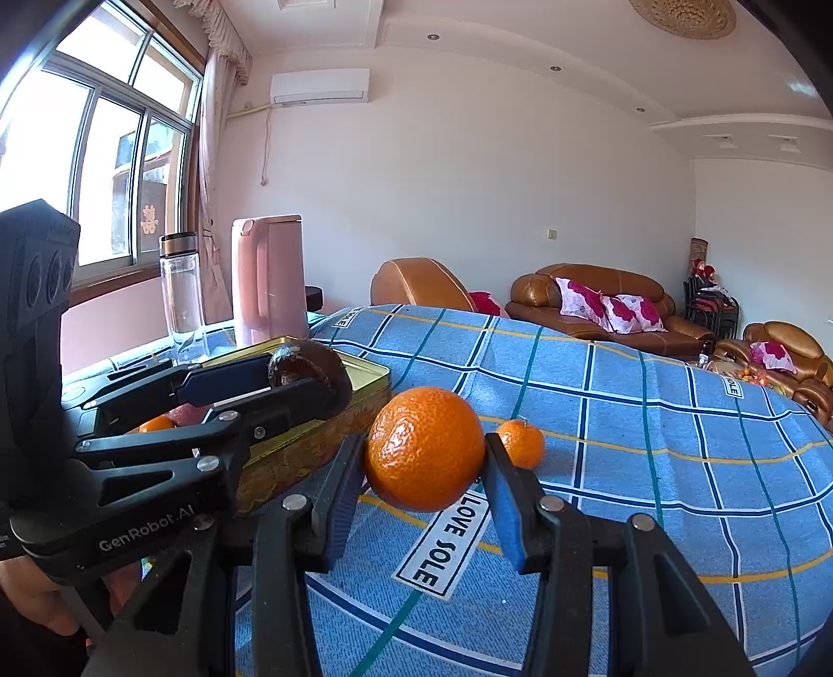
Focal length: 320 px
<question>If you set aside whichever of the smaller orange fruit at pixel [521, 440] and the dimpled large orange at pixel [426, 445] is farther from the camera, is the smaller orange fruit at pixel [521, 440] what remains?</question>
<answer>No.</answer>
<question>Were both items moved onto the same ray from the camera without changing their distances, which would be the occluded one, the smaller orange fruit at pixel [521, 440] or the dimpled large orange at pixel [426, 445]?</question>
<answer>The smaller orange fruit.</answer>
